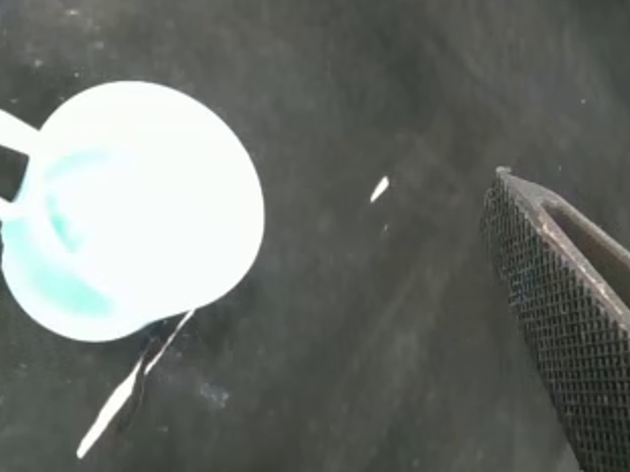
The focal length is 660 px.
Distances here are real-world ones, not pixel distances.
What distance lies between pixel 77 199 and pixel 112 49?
159 mm

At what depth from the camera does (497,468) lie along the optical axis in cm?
38.2

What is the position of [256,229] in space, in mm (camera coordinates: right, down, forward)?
(-20, -2, 221)

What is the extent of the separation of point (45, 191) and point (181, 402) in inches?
5.35

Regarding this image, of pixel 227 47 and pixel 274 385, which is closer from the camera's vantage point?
pixel 274 385

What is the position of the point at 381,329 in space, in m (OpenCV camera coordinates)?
(0.034, 0.050, 0.365)

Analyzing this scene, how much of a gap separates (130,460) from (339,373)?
0.118m

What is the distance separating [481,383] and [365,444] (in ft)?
0.302

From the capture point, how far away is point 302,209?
1.181 feet

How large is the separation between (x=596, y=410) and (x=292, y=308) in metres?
0.240

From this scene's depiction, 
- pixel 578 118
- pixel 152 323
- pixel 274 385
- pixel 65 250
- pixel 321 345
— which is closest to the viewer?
pixel 65 250

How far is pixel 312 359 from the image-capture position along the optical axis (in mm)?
334

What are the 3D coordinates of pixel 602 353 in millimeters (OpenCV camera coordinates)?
(39, 16, 99)

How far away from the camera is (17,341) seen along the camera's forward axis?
252mm

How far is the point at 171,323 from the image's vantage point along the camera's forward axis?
294mm

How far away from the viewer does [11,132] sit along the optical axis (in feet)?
0.609

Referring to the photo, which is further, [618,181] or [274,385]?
[618,181]

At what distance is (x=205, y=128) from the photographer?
22.1 centimetres

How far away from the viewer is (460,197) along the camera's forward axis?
17.13 inches

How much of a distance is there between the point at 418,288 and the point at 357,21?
0.578 ft

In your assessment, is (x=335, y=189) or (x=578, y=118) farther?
(x=578, y=118)

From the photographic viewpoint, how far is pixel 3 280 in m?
0.254

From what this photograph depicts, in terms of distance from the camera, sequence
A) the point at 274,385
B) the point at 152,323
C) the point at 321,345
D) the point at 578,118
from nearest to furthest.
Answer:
the point at 152,323 < the point at 274,385 < the point at 321,345 < the point at 578,118
